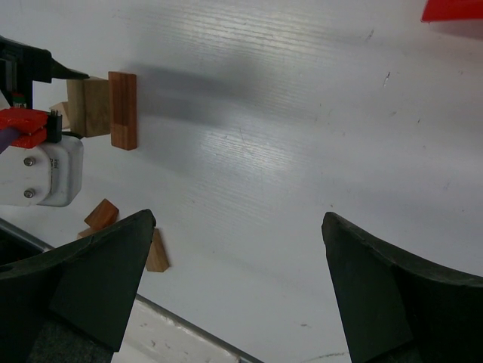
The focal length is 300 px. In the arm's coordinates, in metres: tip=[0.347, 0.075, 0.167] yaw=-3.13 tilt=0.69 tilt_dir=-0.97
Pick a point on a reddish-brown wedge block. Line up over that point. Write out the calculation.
Reddish-brown wedge block: at (123, 88)
Spot straight below the gripper: (311, 154)
Offset right in the picture ≈ -0.215 m
Offset up in the picture ≈ 0.059 m
Picture right, in the arm's axes = (cos(yaw), sin(yaw)) = (cos(-3.13), sin(-3.13)) = (-1.000, -0.012)
Picture up, in the arm's axes = (-sin(yaw), cos(yaw)) = (0.012, -1.000)
Move = offset right * picture right + offset up * picture up = -0.215 * (-1.000, -0.012) + 0.059 * (0.012, -1.000) = (0.216, -0.056) m
Goal = tip + move = (0.347, 0.075) + (0.216, -0.056) = (0.563, 0.019) m
Distance to move = sqrt(0.216^2 + (-0.056)^2) = 0.223 m
Lined up to begin with (within 0.02 m)? 0.223 >= 0.02, so no
